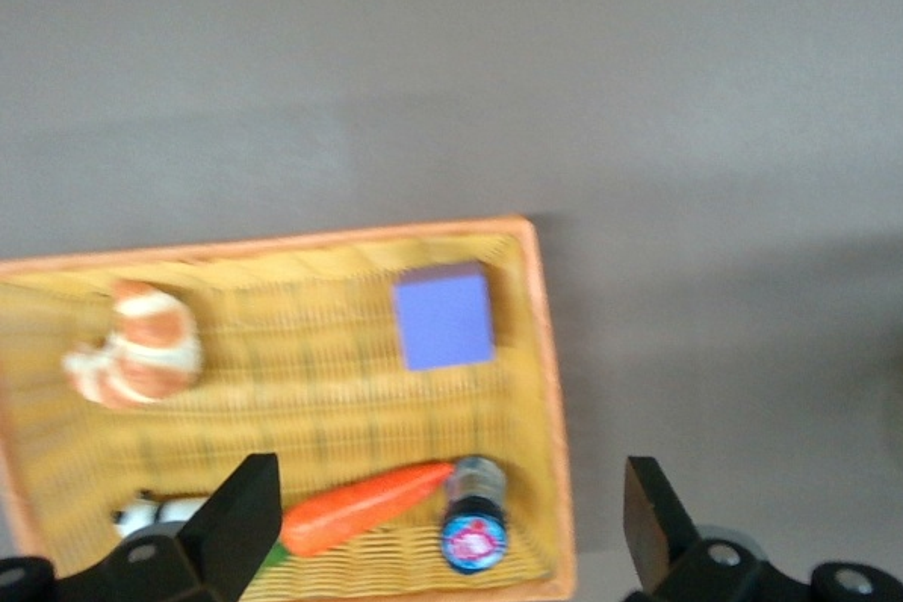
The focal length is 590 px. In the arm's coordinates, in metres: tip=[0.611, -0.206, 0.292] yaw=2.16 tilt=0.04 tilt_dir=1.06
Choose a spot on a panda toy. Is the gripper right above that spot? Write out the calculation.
Panda toy: pixel (153, 513)
Where the gripper would land: (467, 321)
Error right in the picture ≈ -0.250 m
Error up in the picture ≈ -0.156 m
Picture right, in the arm's axes = (cos(yaw), sin(yaw)) = (cos(2.16), sin(2.16)) = (-0.556, 0.831)
Picture up, in the arm's axes = (-sin(yaw), cos(yaw)) = (-0.831, -0.556)
Move = error right × picture right + error up × picture up = -0.250 × (-0.556, 0.831) + (-0.156) × (-0.831, -0.556) = (0.269, -0.121) m
Goal = tip + move = (0.611, -0.206) + (0.269, -0.121) = (0.880, -0.327) m
Length of the move = √(0.269² + (-0.121)²) = 0.295 m
Lined up (within 0.02 m)? 0.295 ≥ 0.02, so no
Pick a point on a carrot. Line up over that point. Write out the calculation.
Carrot: pixel (363, 504)
Where the gripper would land: (467, 321)
Error right in the picture ≈ -0.086 m
Error up in the picture ≈ -0.153 m
Picture right, in the arm's axes = (cos(yaw), sin(yaw)) = (cos(2.16), sin(2.16)) = (-0.556, 0.831)
Picture up, in the arm's axes = (-sin(yaw), cos(yaw)) = (-0.831, -0.556)
Move = error right × picture right + error up × picture up = -0.086 × (-0.556, 0.831) + (-0.153) × (-0.831, -0.556) = (0.175, 0.014) m
Goal = tip + move = (0.611, -0.206) + (0.175, 0.014) = (0.786, -0.192) m
Length of the move = √(0.175² + 0.014²) = 0.176 m
Lined up to begin with (within 0.02 m)? 0.176 ≥ 0.02, so no
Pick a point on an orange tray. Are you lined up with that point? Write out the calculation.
Orange tray: pixel (546, 400)
Where the gripper would land: (467, 321)
Error right in the picture ≈ 0.052 m
Error up in the picture ≈ -0.057 m
Picture right, in the arm's axes = (cos(yaw), sin(yaw)) = (cos(2.16), sin(2.16)) = (-0.556, 0.831)
Picture up, in the arm's axes = (-sin(yaw), cos(yaw)) = (-0.831, -0.556)
Move = error right × picture right + error up × picture up = 0.052 × (-0.556, 0.831) + (-0.057) × (-0.831, -0.556) = (0.018, 0.075) m
Goal = tip + move = (0.611, -0.206) + (0.018, 0.075) = (0.629, -0.131) m
Length of the move = √(0.018² + 0.075²) = 0.077 m
Lined up (within 0.02 m)? 0.077 ≥ 0.02, so no
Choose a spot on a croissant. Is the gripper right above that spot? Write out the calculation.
Croissant: pixel (135, 347)
Where the gripper would land: (467, 321)
Error right in the picture ≈ -0.235 m
Error up in the picture ≈ -0.017 m
Picture right, in the arm's axes = (cos(yaw), sin(yaw)) = (cos(2.16), sin(2.16)) = (-0.556, 0.831)
Picture up, in the arm's axes = (-sin(yaw), cos(yaw)) = (-0.831, -0.556)
Move = error right × picture right + error up × picture up = -0.235 × (-0.556, 0.831) + (-0.017) × (-0.831, -0.556) = (0.145, -0.186) m
Goal = tip + move = (0.611, -0.206) + (0.145, -0.186) = (0.756, -0.392) m
Length of the move = √(0.145² + (-0.186)²) = 0.236 m
Lined up (within 0.02 m)? 0.236 ≥ 0.02, so no
